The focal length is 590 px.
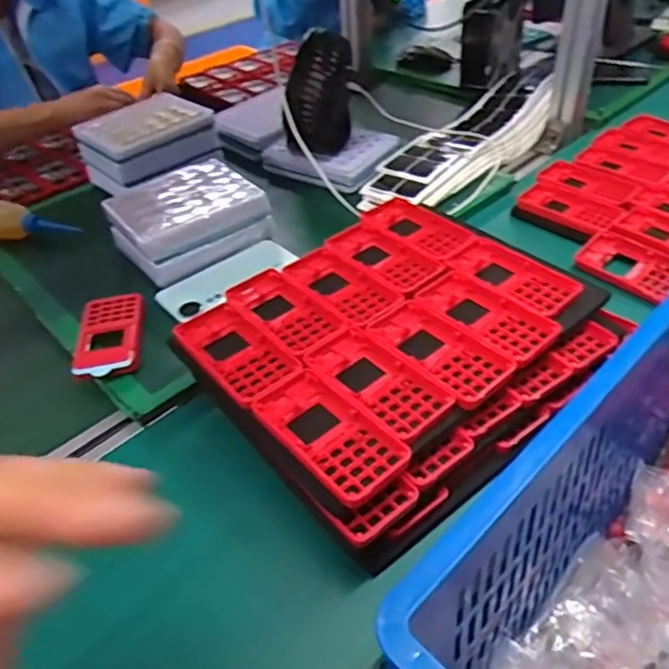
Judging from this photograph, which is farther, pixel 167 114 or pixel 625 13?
pixel 625 13

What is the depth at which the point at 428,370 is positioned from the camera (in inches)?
19.56

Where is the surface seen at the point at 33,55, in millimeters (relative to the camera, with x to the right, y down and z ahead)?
(-555, -514, 1096)

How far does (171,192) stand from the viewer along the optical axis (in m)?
0.738

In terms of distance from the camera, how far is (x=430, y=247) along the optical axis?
2.090 ft

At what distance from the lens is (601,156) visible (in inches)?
33.60

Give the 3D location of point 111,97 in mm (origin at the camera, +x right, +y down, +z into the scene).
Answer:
(-360, -382, 958)

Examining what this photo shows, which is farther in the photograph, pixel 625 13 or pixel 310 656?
pixel 625 13

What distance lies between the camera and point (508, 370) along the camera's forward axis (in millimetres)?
485

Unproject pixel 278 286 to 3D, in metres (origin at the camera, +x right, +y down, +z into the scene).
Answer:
(-0.056, -0.048, 0.601)

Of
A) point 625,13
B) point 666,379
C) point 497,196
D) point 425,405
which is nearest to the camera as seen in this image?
point 425,405

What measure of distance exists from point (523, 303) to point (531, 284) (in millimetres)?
33

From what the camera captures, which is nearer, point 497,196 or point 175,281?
point 175,281

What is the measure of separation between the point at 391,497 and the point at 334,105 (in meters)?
0.615

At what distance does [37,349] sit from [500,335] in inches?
22.83

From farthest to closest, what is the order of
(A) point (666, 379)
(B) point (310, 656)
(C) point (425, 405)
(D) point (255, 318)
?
(A) point (666, 379) > (D) point (255, 318) > (C) point (425, 405) > (B) point (310, 656)

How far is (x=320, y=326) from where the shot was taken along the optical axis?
54.8 cm

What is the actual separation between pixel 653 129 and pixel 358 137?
44.9cm

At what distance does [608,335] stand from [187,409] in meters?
0.409

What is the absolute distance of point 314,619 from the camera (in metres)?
0.422

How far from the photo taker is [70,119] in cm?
94.1

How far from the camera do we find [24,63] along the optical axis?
3.578ft

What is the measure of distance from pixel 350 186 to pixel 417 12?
965 mm
